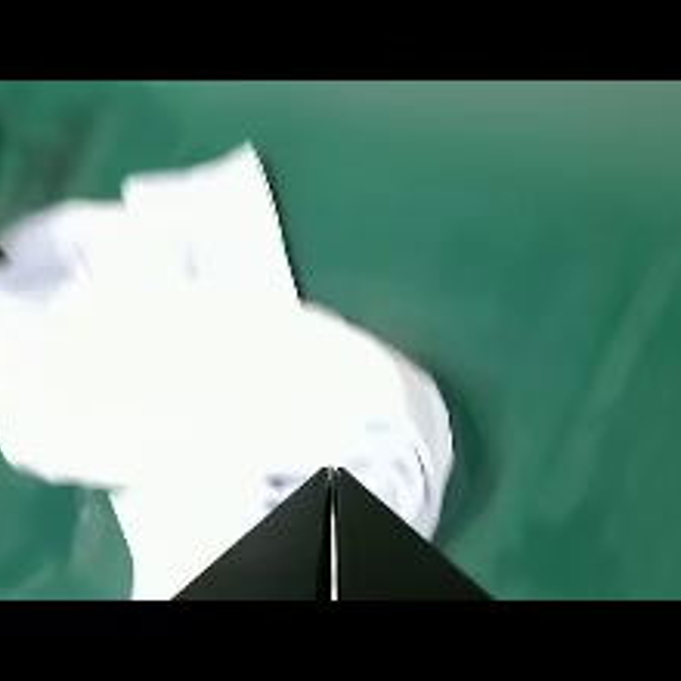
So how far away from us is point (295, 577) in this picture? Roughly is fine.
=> Roughly 0.11 metres from the viewpoint.
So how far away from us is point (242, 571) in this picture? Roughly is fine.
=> Roughly 0.11 metres from the viewpoint.
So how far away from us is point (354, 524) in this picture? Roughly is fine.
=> Roughly 0.13 metres from the viewpoint.
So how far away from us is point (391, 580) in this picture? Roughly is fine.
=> Roughly 0.11 metres from the viewpoint.
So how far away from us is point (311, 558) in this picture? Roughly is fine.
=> Roughly 0.12 metres from the viewpoint.
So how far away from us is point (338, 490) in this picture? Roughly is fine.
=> Roughly 0.15 metres from the viewpoint.
